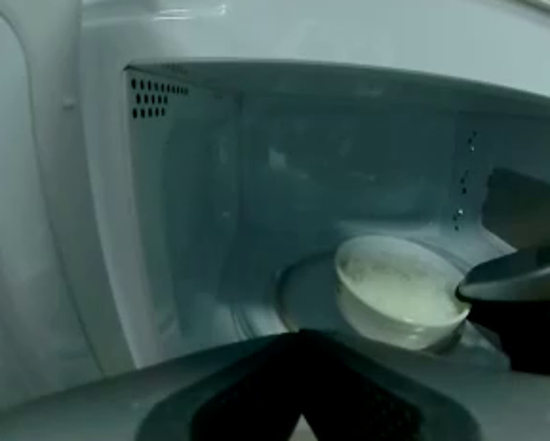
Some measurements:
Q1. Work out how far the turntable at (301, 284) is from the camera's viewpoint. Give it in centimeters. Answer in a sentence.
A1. The turntable at (301, 284) lies at roughly 27.7 cm from the camera.

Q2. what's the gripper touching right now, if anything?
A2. the rim of a white bowl

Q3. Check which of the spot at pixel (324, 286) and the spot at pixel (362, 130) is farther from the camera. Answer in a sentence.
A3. Comparing the spot at pixel (324, 286) with the spot at pixel (362, 130), the object at greater depth is the spot at pixel (362, 130).

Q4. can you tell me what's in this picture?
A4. a dark gripper is at the edge of a white bowl with something pale in it, sitting on the glass plate inside an open white microwave.

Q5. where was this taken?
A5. it's looking into the inside of an open microwave.

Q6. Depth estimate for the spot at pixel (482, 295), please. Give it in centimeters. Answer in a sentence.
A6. The distance from the camera to the spot at pixel (482, 295) is 14.5 cm.

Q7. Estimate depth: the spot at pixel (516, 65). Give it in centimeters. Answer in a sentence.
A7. The camera is separated from the spot at pixel (516, 65) by 7.6 cm.

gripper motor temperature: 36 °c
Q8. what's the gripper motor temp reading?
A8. 36 °c

